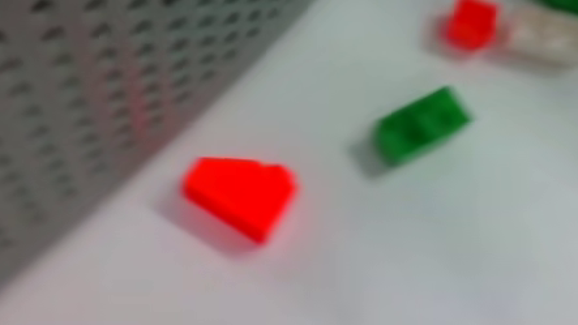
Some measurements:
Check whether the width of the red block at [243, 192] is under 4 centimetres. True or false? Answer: true
